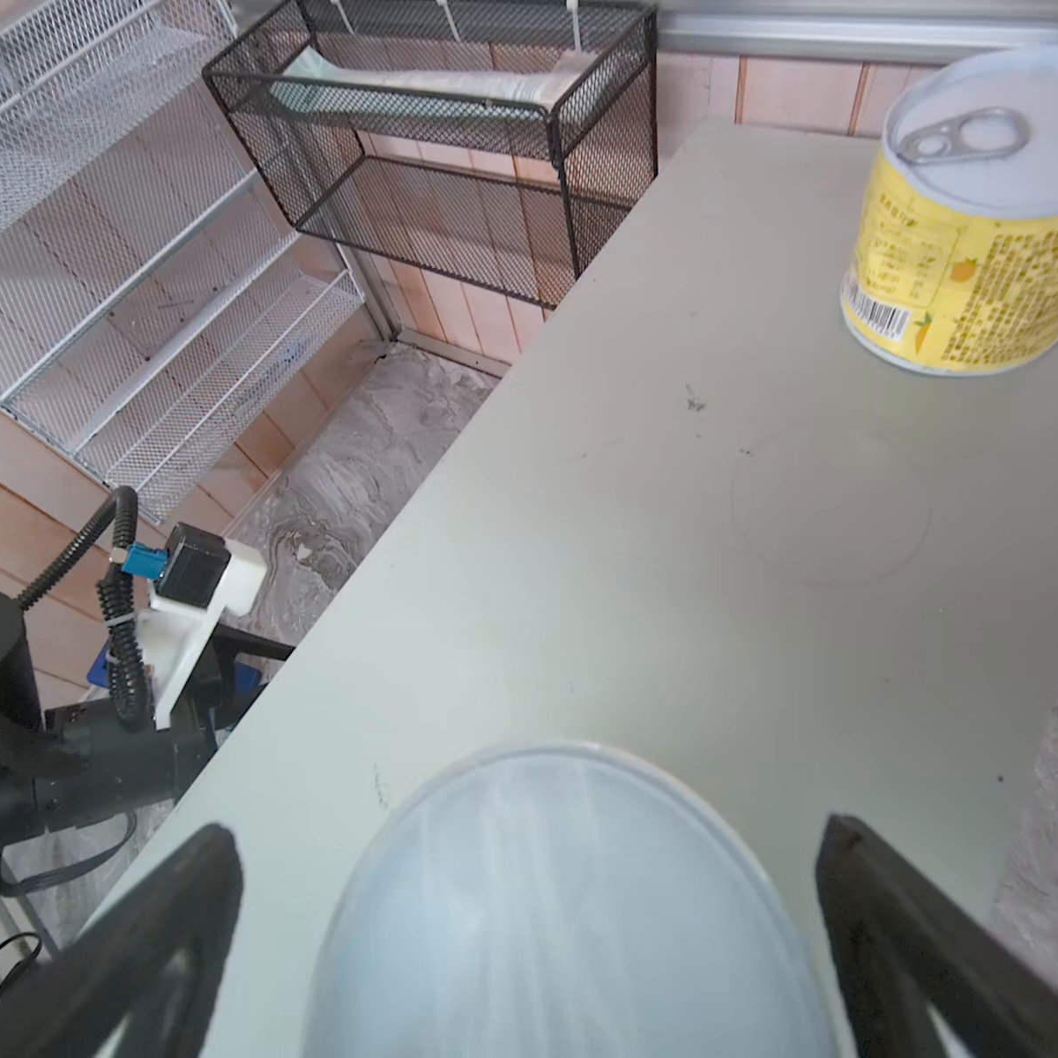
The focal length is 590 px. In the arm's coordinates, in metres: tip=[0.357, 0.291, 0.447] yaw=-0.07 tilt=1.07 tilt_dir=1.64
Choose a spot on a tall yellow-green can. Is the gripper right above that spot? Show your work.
Tall yellow-green can: at (1032, 145)
Where the gripper would land: (511, 856)
Offset right in the image: about 0.153 m
Offset up in the image: about 0.167 m
Image right, in the arm's axes = (cos(yaw), sin(yaw)) = (cos(-0.07), sin(-0.07)) = (0.998, -0.070)
Image up, in the arm's axes = (-sin(yaw), cos(yaw)) = (0.070, 0.998)
Move = offset right * image right + offset up * image up = 0.153 * (0.998, -0.070) + 0.167 * (0.070, 0.998) = (0.164, 0.156) m
Goal = tip + move = (0.357, 0.291) + (0.164, 0.156) = (0.521, 0.447) m
Length of the move = sqrt(0.164^2 + 0.156^2) = 0.226 m
Lined up (within 0.02 m)? 0.226 >= 0.02, so no
